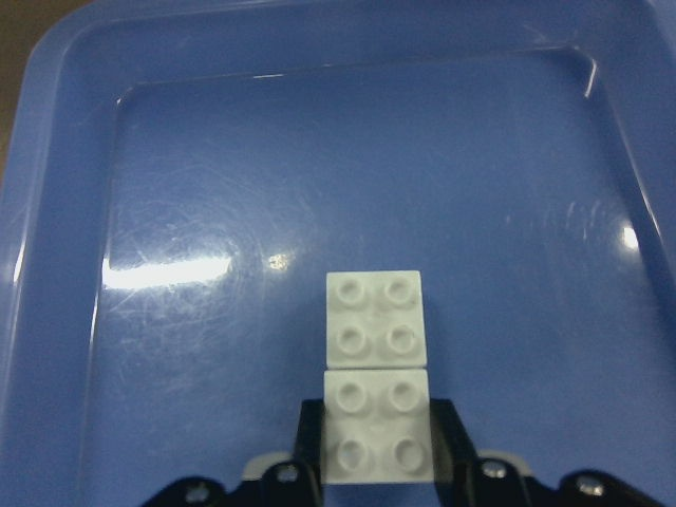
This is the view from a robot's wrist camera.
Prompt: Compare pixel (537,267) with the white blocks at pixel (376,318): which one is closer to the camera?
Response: the white blocks at pixel (376,318)

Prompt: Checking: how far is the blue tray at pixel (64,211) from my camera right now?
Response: about 18.3 cm

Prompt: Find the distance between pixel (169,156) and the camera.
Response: about 21.1 cm

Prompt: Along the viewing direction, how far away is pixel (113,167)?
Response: about 20.9 cm

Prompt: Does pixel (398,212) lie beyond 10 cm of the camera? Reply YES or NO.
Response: YES

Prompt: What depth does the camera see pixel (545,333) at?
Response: about 17.7 cm

